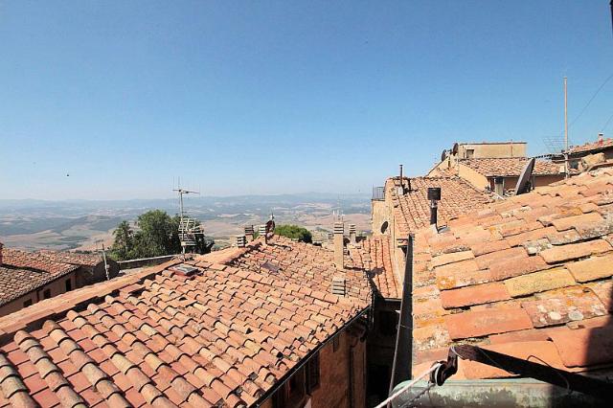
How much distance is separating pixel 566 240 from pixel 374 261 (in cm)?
1543

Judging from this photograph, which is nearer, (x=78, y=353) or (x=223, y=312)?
(x=78, y=353)

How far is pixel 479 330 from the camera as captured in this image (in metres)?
2.30

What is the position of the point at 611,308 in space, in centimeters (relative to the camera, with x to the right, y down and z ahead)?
(196, 67, 208)

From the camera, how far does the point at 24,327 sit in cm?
553

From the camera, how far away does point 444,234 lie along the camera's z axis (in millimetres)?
5270

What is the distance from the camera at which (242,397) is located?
497 cm

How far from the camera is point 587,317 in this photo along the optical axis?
2080mm

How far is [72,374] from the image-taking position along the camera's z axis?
477 centimetres

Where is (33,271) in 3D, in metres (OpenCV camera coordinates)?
(-18.81, 4.65, 22.30)

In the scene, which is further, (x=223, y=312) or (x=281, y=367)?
(x=223, y=312)

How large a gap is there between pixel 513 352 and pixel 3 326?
7.42 m

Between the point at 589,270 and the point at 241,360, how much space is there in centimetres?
525

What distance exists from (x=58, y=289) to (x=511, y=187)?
3276cm

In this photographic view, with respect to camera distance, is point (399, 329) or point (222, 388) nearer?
point (399, 329)

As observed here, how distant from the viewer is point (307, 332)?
730 centimetres

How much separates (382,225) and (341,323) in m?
20.5

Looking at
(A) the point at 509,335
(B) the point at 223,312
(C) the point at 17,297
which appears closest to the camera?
(A) the point at 509,335

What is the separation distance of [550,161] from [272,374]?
2748 cm

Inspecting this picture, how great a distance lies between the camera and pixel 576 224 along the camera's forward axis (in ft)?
10.2

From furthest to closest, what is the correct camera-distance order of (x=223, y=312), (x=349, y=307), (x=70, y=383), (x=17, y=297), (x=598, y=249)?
1. (x=17, y=297)
2. (x=349, y=307)
3. (x=223, y=312)
4. (x=70, y=383)
5. (x=598, y=249)

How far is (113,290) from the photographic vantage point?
24.5 ft

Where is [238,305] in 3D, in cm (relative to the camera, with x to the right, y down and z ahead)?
(-168, 251, 806)
